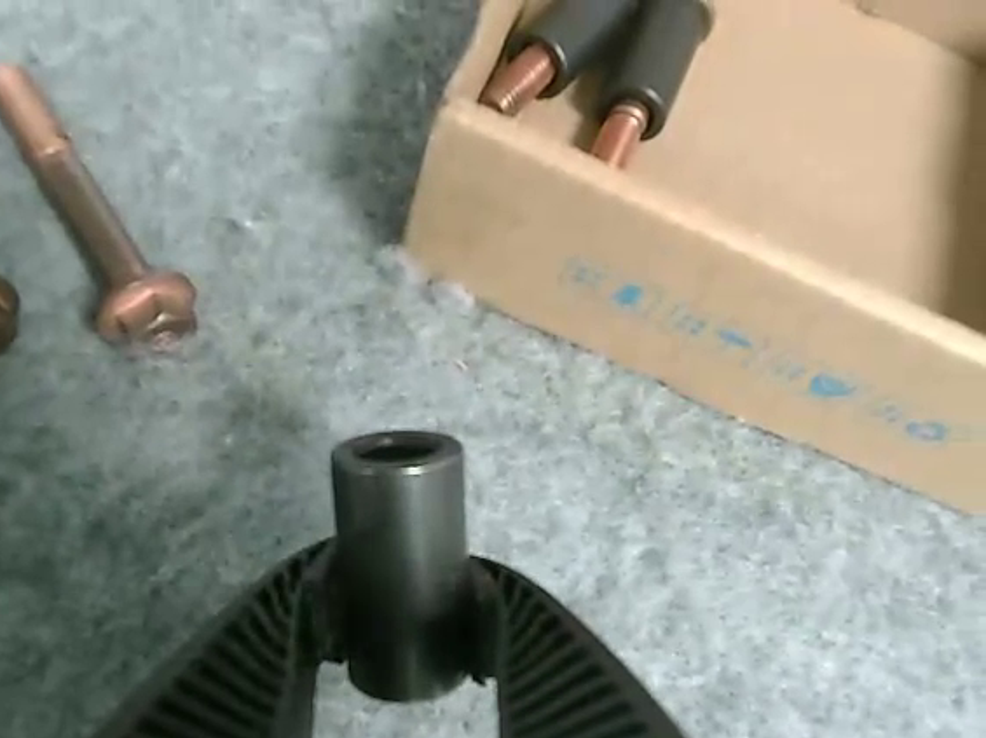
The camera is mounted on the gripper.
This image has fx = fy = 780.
Planning a pinch grasp: is the black sleeve at pixel [398, 496] narrower than the 0.041 metres finger gap?
A) Yes
B) No
A
how long the black sleeve at pixel [398, 496] in real life
A) 0.133 metres
B) 0.039 metres
C) 0.021 metres
D) 0.072 metres
B
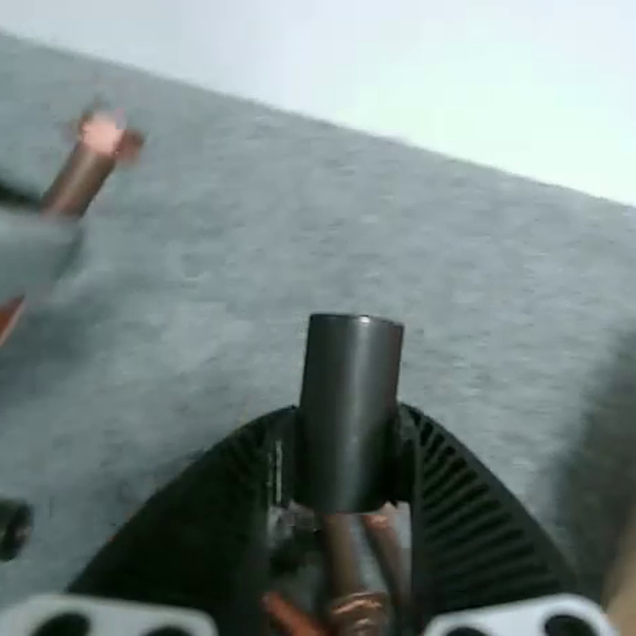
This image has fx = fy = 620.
Planning a pinch grasp: is the sleeve at pixel [351, 404] narrower than the 0.05 metres finger gap?
A) Yes
B) No
A
how long the sleeve at pixel [351, 404] in real life
A) 0.038 metres
B) 0.057 metres
A
